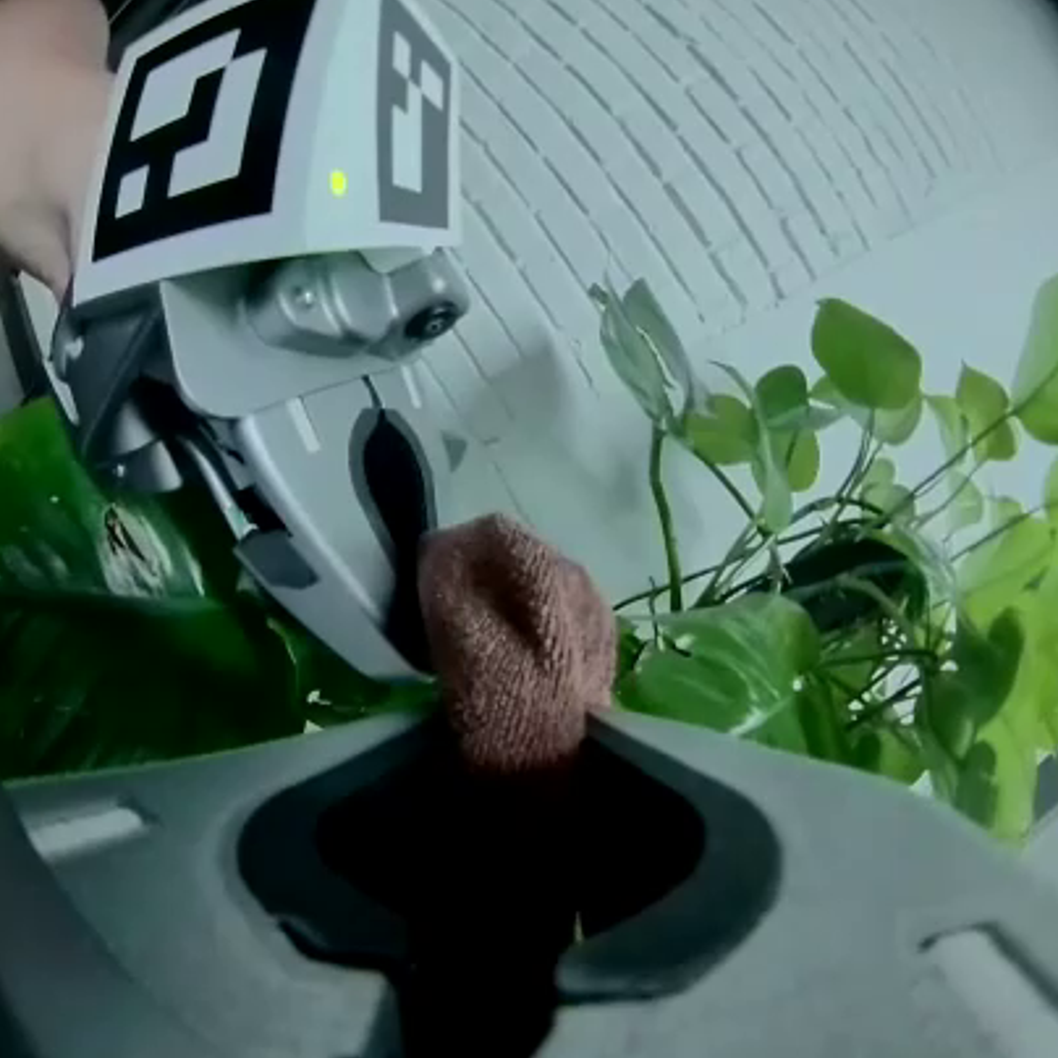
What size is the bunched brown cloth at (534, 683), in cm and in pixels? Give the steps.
Physical size ~ 5.4 cm
Endpoints: (483, 516), (562, 774)
Size in the image = sqrt((562 - 483)**2 + (774 - 516)**2) = 270 px
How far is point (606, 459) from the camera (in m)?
0.592
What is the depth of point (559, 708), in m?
0.064
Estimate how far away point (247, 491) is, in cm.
10.4
